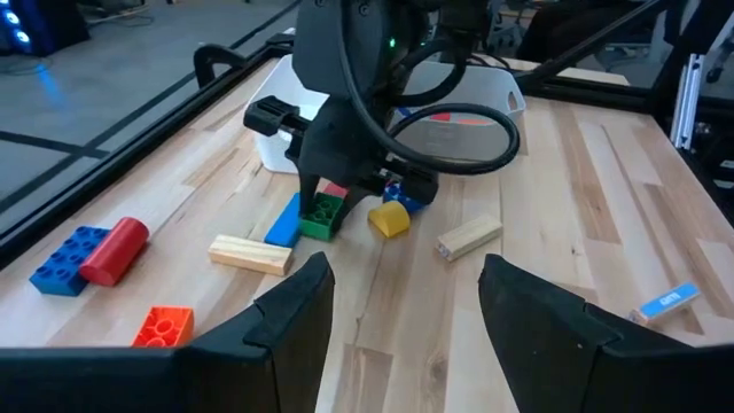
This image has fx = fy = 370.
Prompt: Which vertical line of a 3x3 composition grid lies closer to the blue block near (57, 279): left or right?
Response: left

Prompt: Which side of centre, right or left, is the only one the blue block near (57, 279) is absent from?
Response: right

